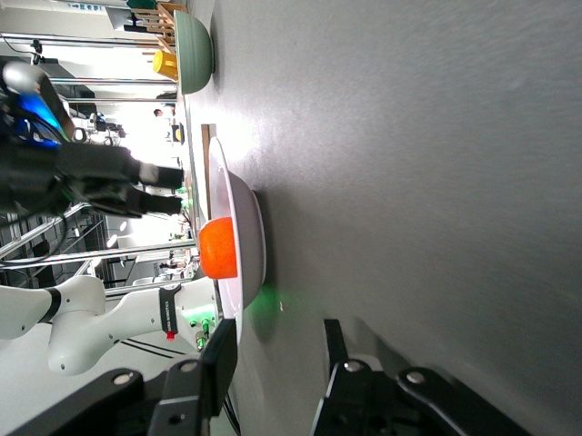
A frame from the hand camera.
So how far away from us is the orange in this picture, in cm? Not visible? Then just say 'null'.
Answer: 34
